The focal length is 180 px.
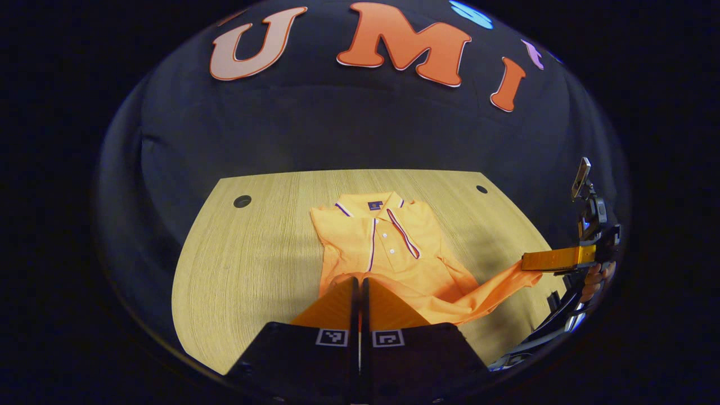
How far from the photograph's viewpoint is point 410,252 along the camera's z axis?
36.5 centimetres

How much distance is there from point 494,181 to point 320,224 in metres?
0.927

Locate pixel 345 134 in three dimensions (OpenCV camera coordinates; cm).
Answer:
(-4.3, -25.2, 51.4)

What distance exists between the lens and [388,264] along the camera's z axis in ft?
1.119

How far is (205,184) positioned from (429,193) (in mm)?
837

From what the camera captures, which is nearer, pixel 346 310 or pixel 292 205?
pixel 346 310

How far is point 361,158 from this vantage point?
597 mm

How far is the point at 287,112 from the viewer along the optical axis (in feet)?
1.388

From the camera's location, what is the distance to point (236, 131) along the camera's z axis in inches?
16.73

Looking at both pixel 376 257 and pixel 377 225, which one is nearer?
pixel 376 257

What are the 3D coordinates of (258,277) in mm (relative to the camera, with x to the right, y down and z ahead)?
(-194, 154, 285)

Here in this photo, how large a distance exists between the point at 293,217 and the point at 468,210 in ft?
1.720

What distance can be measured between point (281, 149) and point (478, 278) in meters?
0.687

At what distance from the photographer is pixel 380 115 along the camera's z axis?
0.471 m

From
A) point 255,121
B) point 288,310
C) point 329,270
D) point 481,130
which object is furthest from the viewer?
point 481,130

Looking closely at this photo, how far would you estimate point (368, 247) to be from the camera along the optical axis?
0.368 metres

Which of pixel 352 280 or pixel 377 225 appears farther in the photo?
pixel 377 225

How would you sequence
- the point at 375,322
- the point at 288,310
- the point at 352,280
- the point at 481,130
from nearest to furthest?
the point at 375,322, the point at 352,280, the point at 288,310, the point at 481,130

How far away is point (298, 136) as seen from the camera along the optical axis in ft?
1.623

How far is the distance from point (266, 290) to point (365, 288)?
0.816 ft

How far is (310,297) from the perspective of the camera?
0.888 ft

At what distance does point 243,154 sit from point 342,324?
2.062 feet

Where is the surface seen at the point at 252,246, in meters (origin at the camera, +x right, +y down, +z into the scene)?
(-0.236, 0.099, 0.339)
